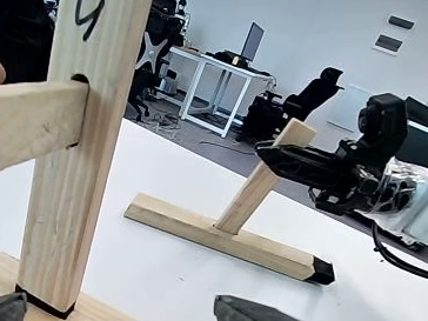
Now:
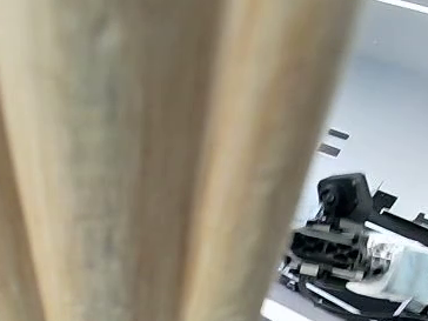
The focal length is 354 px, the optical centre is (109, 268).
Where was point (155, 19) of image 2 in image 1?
out of view
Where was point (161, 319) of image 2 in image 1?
out of view
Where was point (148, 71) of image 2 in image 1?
out of view
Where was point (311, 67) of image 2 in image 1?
out of view
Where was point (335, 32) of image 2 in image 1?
out of view
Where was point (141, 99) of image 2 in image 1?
out of view
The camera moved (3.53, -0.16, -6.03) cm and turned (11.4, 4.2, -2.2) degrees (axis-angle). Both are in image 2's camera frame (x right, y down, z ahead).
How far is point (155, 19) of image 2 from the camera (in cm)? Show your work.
Same point in image 1: out of view, so can't triangulate
Estimated depth ≈ 3.7 cm
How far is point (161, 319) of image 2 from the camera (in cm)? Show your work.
Same point in image 1: out of view, so can't triangulate
Estimated depth ≈ 5.6 cm
